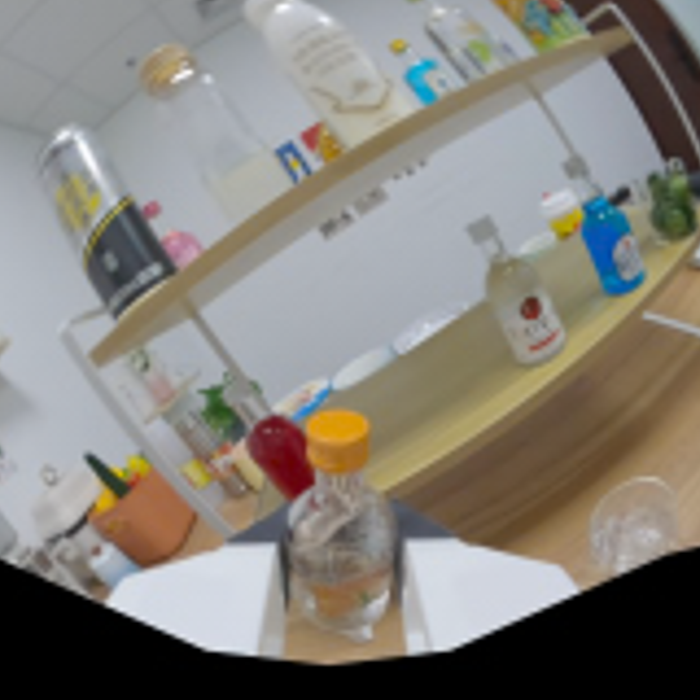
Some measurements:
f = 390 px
**Which one's further back, the spot at (x=439, y=159) or the spot at (x=387, y=557)?**
the spot at (x=439, y=159)

**Which one's further back, the spot at (x=360, y=129) or the spot at (x=15, y=203)?**
the spot at (x=15, y=203)

**Which one's further back, the spot at (x=531, y=374) or the spot at (x=627, y=168)?**
the spot at (x=627, y=168)

**From where this photo was taken, how far away is the spot at (x=588, y=102)?**
1.783 m

